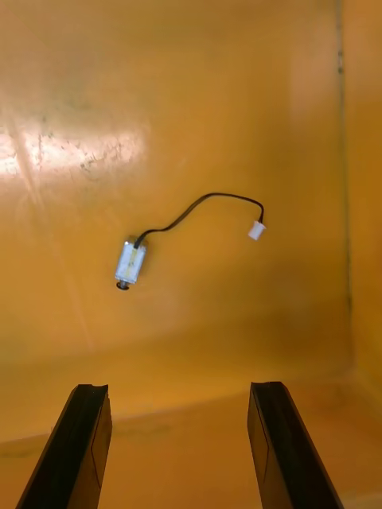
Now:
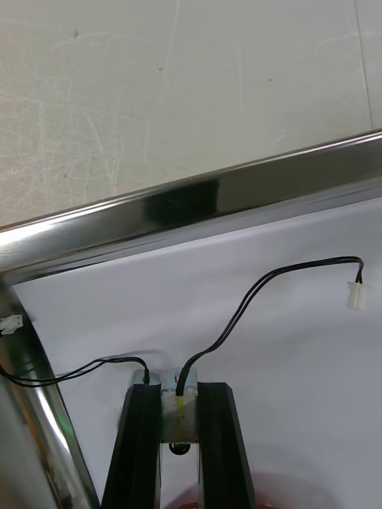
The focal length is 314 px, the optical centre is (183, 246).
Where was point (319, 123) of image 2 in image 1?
out of view
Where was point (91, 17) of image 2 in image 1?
out of view
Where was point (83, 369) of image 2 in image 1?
out of view
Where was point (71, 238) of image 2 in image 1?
out of view
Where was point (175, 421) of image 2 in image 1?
moved
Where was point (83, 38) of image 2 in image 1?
out of view
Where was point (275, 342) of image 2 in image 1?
out of view
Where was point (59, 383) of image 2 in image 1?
out of view
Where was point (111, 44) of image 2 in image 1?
out of view
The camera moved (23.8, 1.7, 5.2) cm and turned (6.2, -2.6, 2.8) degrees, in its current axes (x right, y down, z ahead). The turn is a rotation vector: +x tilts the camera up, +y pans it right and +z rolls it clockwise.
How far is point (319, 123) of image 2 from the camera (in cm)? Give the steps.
Match in image 1: out of view, so can't triangulate
Depth by eye ~ 10.8 cm
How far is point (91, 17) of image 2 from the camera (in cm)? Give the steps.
Match in image 1: out of view, so can't triangulate
Depth by eye ~ 10.0 cm
